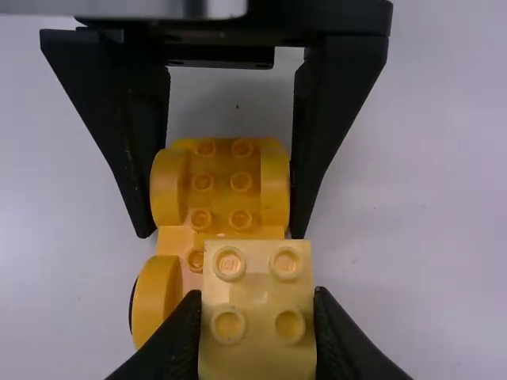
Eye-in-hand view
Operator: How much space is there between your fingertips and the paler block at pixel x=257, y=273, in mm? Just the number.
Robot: 12
